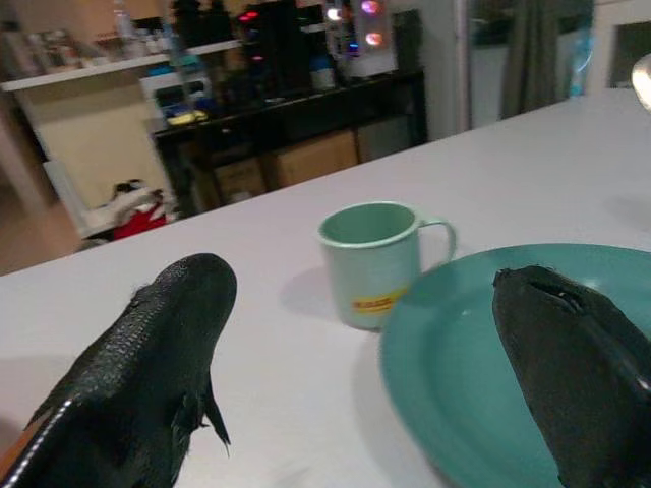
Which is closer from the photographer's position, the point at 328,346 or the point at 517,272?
the point at 517,272

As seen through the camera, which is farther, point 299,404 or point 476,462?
point 299,404

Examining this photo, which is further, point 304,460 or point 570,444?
point 304,460

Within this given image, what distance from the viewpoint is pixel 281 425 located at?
9.93 inches

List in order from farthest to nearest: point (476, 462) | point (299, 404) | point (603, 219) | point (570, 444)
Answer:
point (603, 219), point (299, 404), point (476, 462), point (570, 444)

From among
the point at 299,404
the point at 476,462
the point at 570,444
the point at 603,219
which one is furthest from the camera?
the point at 603,219

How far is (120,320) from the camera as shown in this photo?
68mm

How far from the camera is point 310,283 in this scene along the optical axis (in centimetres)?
39.2

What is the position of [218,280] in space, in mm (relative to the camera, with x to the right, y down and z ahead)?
(-24, 7, 90)

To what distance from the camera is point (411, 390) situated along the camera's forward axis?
0.23 meters

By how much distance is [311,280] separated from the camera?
0.40m

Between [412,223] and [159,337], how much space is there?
0.26m

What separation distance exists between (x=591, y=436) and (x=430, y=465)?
0.540 feet

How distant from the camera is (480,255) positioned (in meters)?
0.33

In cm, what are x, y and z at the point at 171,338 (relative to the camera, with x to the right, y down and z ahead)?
(-2.6, 1.5, 6.9)

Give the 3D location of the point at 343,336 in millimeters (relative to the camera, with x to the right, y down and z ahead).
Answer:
(12, 69, 318)

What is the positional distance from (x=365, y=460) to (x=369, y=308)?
11.0cm

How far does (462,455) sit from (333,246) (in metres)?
0.15

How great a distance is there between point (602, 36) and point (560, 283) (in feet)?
4.26

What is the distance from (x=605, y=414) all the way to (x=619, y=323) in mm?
15

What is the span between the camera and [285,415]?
10.18 inches

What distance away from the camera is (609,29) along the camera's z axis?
3.414ft

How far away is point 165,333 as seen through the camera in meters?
0.07
